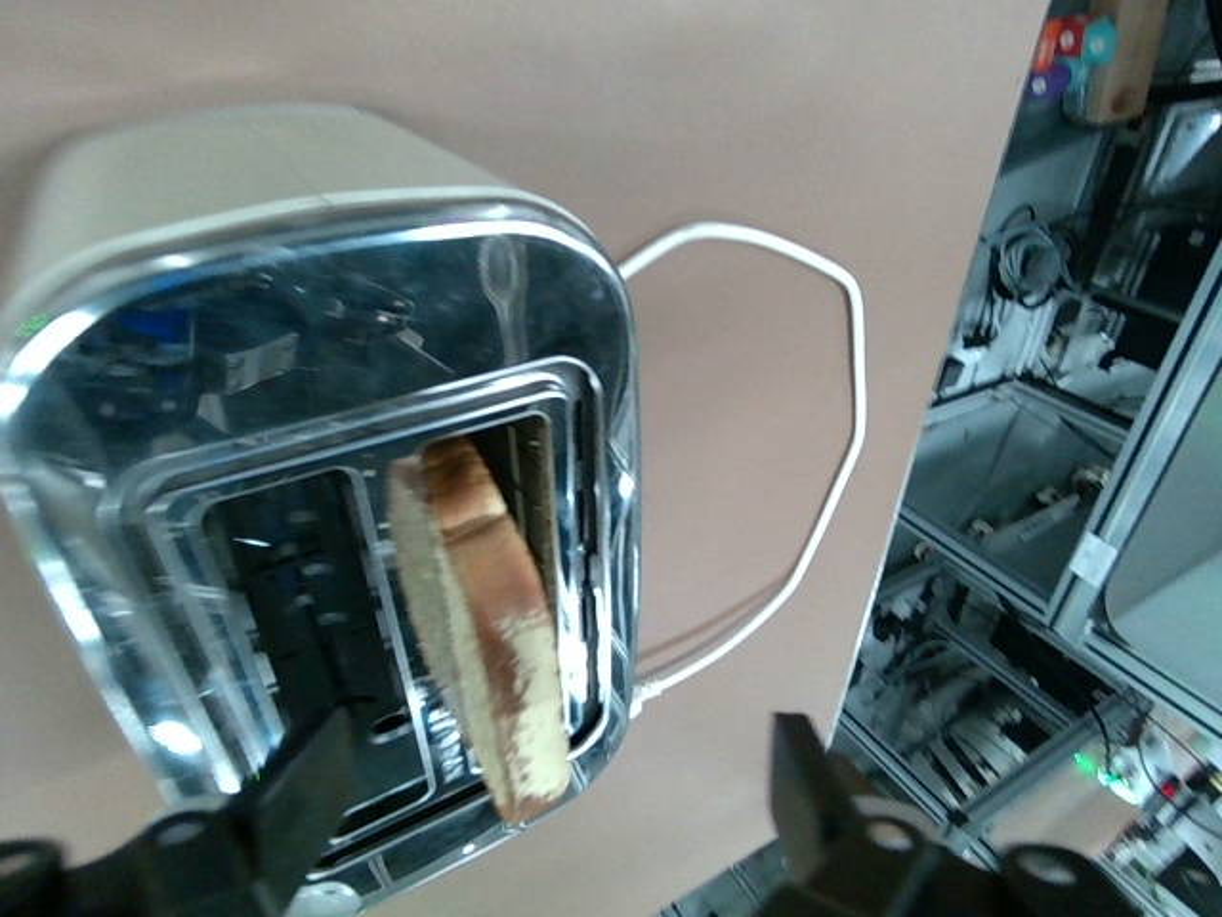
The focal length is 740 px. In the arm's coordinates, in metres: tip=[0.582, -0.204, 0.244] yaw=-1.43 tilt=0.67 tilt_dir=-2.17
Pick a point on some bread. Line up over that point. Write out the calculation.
Bread: pixel (468, 574)
Going straight down, the gripper lands at: (518, 658)
Error right in the image ≈ -0.005 m
Error up in the image ≈ 0.019 m
Image right, in the arm's axes = (cos(yaw), sin(yaw)) = (cos(-1.43), sin(-1.43)) = (0.140, -0.990)
Image up, in the arm's axes = (-sin(yaw), cos(yaw)) = (0.990, 0.140)
Move = error right * image right + error up * image up = -0.005 * (0.140, -0.990) + 0.019 * (0.990, 0.140) = (0.018, 0.008) m
Target = tip + move = (0.582, -0.204) + (0.018, 0.008) = (0.600, -0.196) m
Length of the move = sqrt(0.018^2 + 0.008^2) = 0.01970 m
Already lined up (within 0.02 m)? 0.01970 < 0.02, so yes
